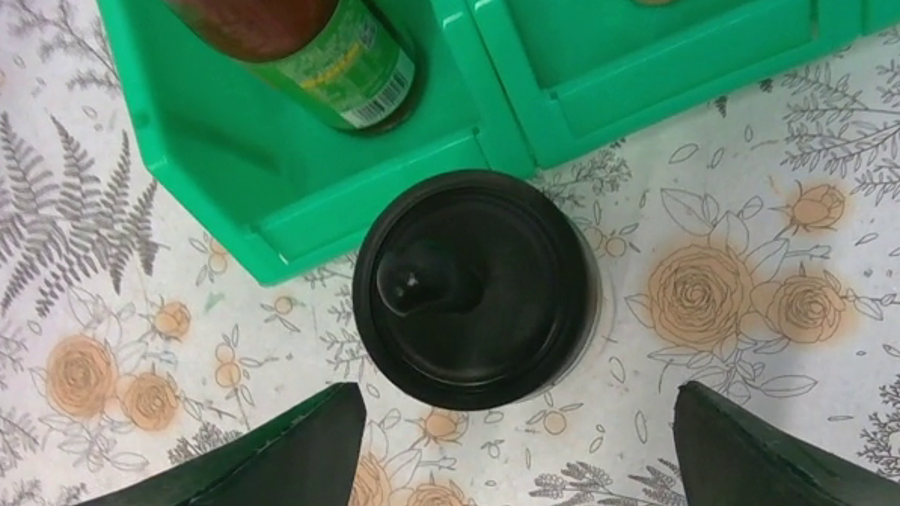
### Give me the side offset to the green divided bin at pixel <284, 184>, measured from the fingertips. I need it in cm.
left by 10.2 cm

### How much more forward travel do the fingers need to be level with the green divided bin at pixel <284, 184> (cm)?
14.3 cm

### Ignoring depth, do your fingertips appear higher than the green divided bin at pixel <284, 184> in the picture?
no

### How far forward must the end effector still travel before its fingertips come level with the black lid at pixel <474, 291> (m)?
0.017 m

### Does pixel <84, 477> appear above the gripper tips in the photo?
no

